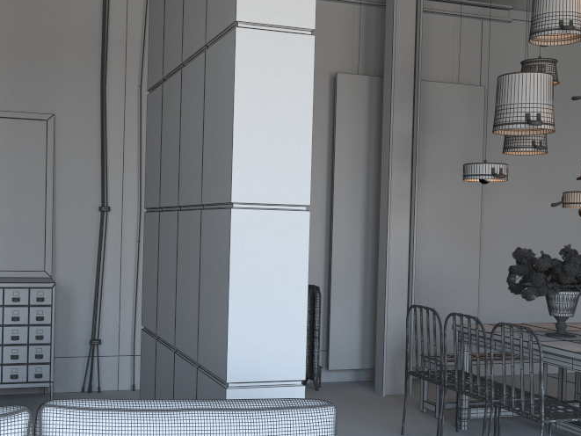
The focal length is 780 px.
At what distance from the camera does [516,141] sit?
5.94 meters

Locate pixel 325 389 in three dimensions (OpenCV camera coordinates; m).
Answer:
(0.33, 1.61, 7.31)

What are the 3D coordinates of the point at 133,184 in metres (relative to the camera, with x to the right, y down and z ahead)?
(-1.42, -0.31, 6.96)

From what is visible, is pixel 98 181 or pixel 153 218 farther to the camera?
pixel 98 181

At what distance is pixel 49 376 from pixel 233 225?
3248 mm

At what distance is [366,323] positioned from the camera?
301 inches

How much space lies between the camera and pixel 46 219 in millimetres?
6564

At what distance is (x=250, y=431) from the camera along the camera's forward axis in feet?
8.37

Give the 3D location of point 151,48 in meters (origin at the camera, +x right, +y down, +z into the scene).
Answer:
(-0.95, -1.16, 5.31)

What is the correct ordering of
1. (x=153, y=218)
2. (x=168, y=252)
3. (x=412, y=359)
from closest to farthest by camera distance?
(x=168, y=252) → (x=153, y=218) → (x=412, y=359)

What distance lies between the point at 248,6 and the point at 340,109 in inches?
159

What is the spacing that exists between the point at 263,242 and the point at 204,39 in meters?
1.17

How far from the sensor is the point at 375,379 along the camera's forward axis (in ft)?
23.8

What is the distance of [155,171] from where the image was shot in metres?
5.10

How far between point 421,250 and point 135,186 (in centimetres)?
290

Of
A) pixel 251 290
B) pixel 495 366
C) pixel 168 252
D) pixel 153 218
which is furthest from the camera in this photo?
pixel 495 366

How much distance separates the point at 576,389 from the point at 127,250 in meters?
3.97

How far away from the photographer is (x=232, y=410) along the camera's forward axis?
2.56 metres

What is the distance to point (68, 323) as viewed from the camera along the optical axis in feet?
22.1

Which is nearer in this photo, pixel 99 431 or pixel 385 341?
pixel 99 431

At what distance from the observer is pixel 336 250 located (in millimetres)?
7520

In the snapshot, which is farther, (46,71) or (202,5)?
(46,71)

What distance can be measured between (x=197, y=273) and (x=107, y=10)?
369 centimetres
